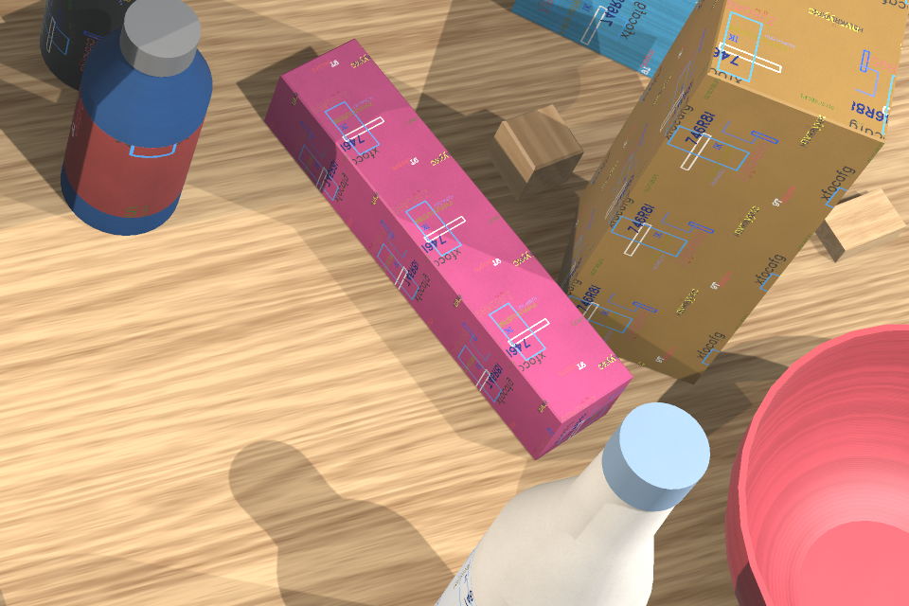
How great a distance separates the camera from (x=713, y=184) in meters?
0.859

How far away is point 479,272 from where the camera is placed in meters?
0.933

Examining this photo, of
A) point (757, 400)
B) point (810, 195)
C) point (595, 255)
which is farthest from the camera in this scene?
point (757, 400)

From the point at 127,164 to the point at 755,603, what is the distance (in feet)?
1.003

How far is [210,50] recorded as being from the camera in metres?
0.998

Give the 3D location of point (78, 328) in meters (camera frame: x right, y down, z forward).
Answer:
(-0.156, 0.010, 0.911)

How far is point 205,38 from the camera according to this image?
1.001 meters

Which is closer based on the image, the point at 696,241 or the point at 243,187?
the point at 696,241

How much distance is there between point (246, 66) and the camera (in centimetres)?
99.9

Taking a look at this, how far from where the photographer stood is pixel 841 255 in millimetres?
1030

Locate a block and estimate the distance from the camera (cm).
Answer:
(860, 225), 103.6 cm

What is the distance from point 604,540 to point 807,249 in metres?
0.358

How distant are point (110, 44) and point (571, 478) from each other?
0.889 feet

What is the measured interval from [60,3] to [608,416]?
29.4 centimetres

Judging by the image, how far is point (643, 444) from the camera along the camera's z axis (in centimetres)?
68.3

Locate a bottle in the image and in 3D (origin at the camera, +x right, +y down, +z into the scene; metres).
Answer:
(137, 119), at (-0.125, -0.072, 0.868)

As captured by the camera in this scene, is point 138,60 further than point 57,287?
No

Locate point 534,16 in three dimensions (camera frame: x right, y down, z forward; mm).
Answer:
(38, -137, 1053)

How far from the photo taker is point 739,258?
0.894m
